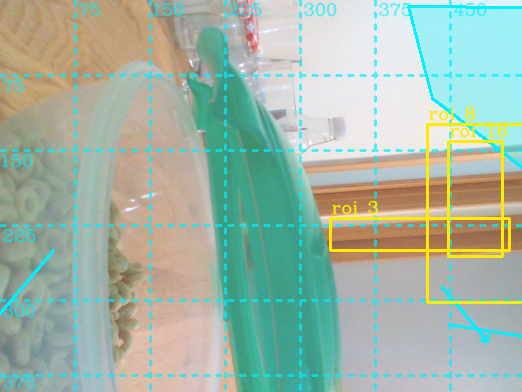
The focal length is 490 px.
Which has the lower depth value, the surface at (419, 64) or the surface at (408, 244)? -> The surface at (419, 64).
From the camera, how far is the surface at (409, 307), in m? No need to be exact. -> 2.45 metres.
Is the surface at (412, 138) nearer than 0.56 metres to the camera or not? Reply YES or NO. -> NO.
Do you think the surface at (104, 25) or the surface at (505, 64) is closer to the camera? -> The surface at (104, 25).
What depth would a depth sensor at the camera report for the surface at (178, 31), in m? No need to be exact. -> 0.57 metres.
